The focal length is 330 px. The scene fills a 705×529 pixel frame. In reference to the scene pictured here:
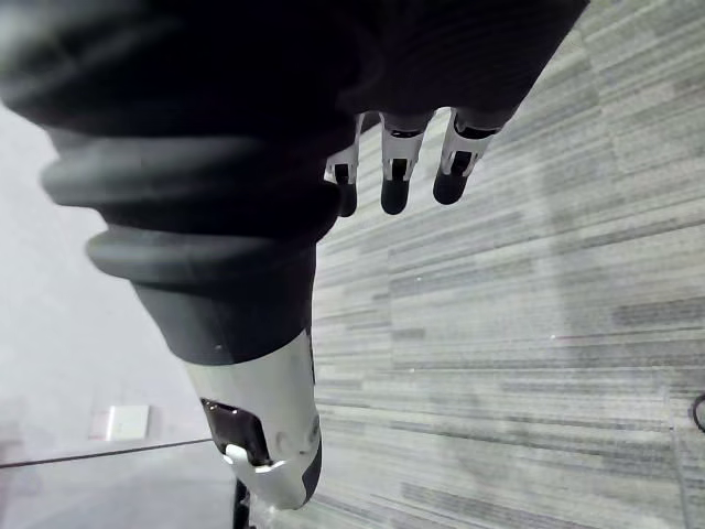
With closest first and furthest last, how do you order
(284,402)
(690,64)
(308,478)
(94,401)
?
1. (284,402)
2. (308,478)
3. (690,64)
4. (94,401)

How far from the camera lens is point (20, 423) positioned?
717 mm

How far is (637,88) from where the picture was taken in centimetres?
55.7

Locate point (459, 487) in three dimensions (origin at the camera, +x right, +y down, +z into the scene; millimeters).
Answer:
(213, 389, 613)

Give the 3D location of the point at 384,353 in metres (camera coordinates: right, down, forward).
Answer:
(0.096, 0.180, 0.785)

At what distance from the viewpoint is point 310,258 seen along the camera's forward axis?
0.067 meters

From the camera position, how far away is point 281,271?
61 mm

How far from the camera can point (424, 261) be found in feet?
2.513

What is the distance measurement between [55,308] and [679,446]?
4.013ft

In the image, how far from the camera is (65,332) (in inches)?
31.85

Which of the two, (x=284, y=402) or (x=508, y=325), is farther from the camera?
(x=508, y=325)

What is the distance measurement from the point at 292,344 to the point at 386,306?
0.749m

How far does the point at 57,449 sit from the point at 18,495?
0.106 m

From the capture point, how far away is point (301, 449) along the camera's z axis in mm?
89

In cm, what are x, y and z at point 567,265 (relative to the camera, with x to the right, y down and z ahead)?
(38.4, -2.0, 57.3)

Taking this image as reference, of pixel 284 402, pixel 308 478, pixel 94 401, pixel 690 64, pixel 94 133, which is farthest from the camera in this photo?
pixel 94 401

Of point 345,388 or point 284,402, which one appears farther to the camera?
point 345,388

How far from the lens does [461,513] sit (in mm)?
602

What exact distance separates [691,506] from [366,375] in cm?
56.3

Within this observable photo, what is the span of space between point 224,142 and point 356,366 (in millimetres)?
823

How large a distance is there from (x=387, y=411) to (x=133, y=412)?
672 millimetres

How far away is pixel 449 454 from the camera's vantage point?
2.093 ft

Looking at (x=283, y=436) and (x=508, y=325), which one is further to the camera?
(x=508, y=325)
